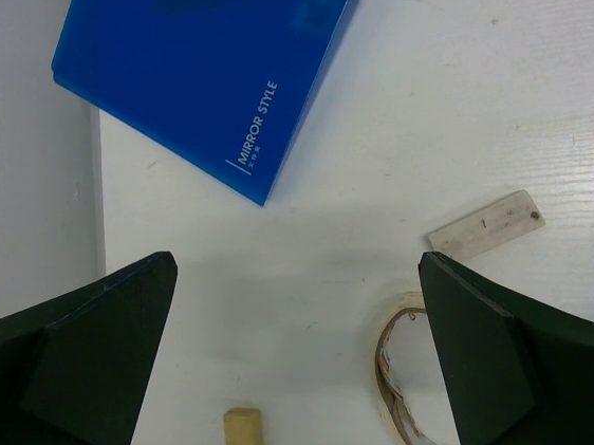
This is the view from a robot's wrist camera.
[request] Suppose the beige tape roll and the blue folder swapped spots. In the image, which side of the blue folder would the beige tape roll then be on: right or left?
[reply] left
[request] The beige tape roll is not as close as the blue folder to which side edge of the photo, right or left?
[reply] left
